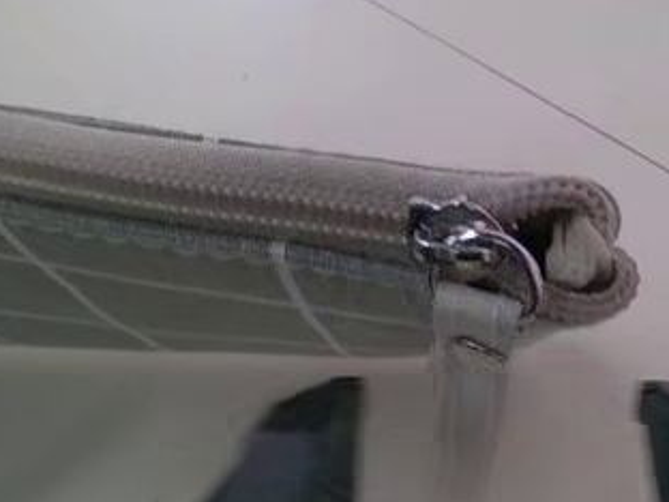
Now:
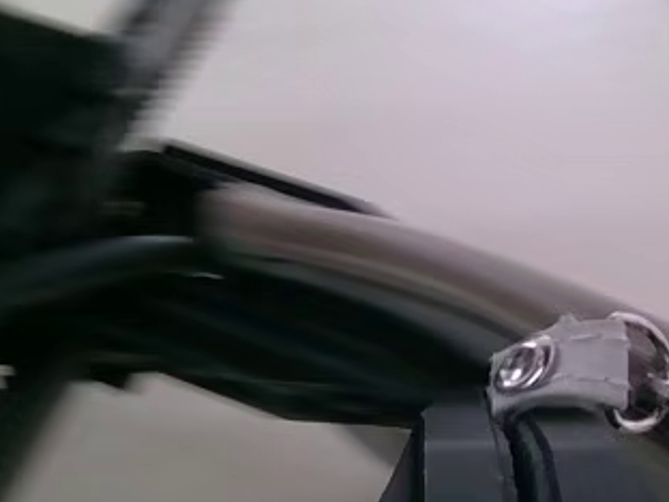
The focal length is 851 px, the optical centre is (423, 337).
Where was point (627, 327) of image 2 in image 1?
moved
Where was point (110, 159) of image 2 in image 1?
out of view
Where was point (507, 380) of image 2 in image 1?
moved
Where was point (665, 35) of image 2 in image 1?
out of view
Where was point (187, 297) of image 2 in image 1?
out of view
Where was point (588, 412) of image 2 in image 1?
on the gripper
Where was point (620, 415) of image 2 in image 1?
on the gripper
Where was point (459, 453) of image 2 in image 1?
on the gripper
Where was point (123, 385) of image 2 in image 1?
out of view
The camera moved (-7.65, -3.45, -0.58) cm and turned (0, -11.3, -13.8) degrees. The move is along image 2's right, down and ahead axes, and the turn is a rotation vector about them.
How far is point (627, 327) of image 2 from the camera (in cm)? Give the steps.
Same point in image 1: it moved, so can't triangulate
Depth by eye ≈ 9.8 cm
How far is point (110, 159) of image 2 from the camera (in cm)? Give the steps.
Same point in image 1: out of view, so can't triangulate
Depth by eye ≈ 12.2 cm
